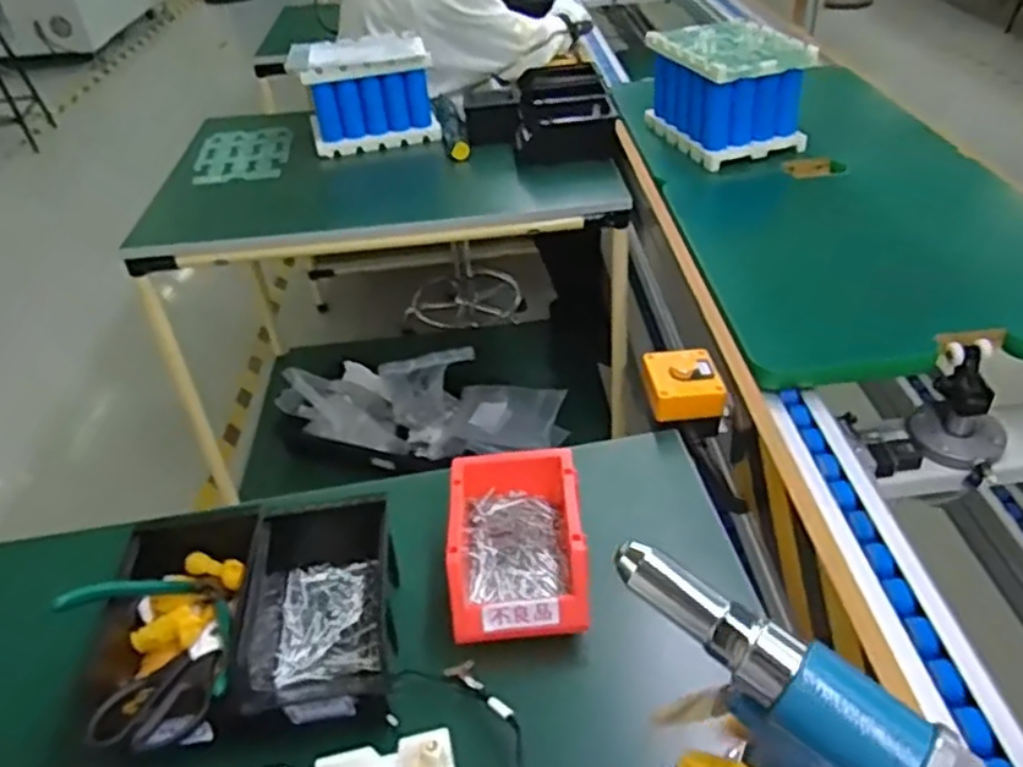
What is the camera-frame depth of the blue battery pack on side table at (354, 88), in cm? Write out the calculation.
Opposite edges: (286, 68), (425, 47)
True span across the line of sight ≈ 27.1 cm
Apparent span = √((425 - 286)² + (68 - 47)²) = 141 px
Focal length ≈ 800 px
Depth = focal length · true span / apparent span = 800 · 27.1 / 141 = 153.8 cm
